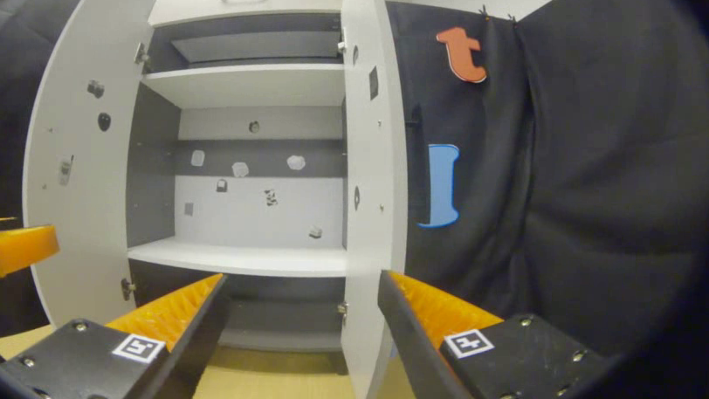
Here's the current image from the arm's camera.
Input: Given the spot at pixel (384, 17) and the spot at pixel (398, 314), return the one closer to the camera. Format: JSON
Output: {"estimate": "spot at pixel (398, 314)"}
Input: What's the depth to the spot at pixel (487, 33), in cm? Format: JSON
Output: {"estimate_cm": 87.6}
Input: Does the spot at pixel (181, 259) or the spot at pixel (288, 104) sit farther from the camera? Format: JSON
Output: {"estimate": "spot at pixel (288, 104)"}
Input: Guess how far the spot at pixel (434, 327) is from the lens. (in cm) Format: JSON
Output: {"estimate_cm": 10.4}
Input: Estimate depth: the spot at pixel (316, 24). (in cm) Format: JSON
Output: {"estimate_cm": 52.5}
